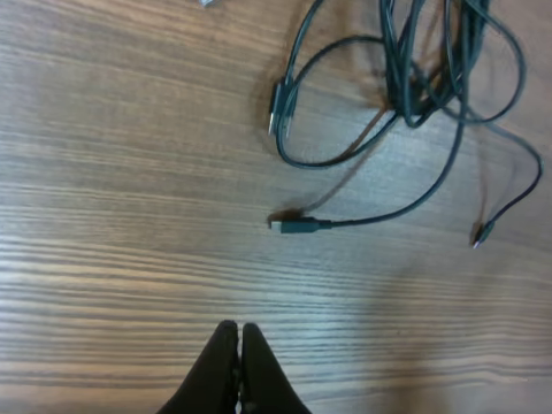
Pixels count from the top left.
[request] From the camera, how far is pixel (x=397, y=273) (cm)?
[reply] Close to 32.2 cm.
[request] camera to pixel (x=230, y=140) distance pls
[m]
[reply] Approximately 0.219 m.
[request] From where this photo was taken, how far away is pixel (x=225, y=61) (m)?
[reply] The camera is 0.200 m from pixel (x=225, y=61).
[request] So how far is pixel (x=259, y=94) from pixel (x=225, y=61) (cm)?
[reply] Estimated: 2.7 cm.
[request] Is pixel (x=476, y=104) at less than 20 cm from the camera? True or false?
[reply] false
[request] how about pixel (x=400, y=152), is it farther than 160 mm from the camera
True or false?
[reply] true
